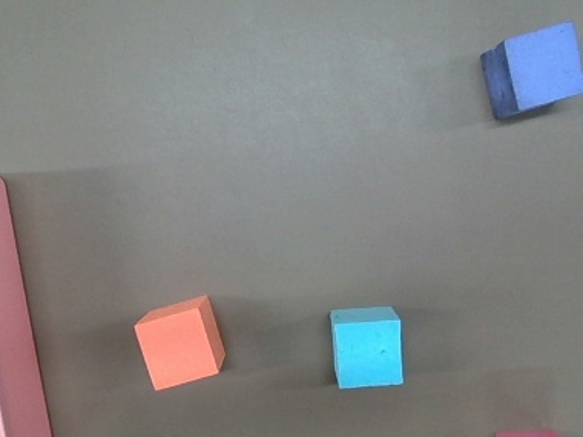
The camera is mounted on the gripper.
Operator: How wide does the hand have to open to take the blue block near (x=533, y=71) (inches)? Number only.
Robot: 3.1
